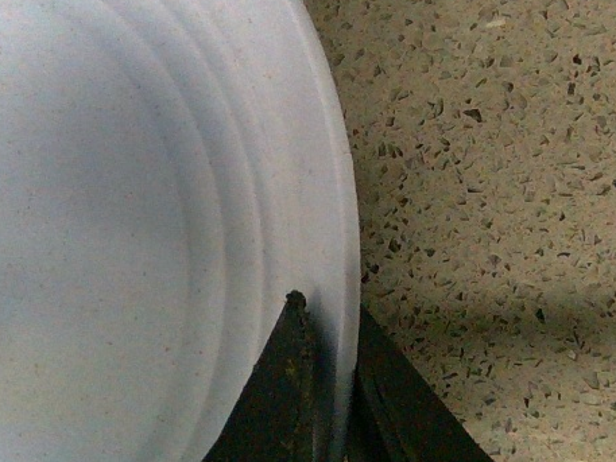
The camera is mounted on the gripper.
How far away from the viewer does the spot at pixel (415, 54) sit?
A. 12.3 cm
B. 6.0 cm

A

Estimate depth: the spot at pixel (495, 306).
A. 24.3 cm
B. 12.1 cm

B

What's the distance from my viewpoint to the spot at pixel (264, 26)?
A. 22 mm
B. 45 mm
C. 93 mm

C

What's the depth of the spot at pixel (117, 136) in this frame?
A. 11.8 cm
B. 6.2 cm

A

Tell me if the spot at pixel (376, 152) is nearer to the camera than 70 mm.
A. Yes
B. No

B

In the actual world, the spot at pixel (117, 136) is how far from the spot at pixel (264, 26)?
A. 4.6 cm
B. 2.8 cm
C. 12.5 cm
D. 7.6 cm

A

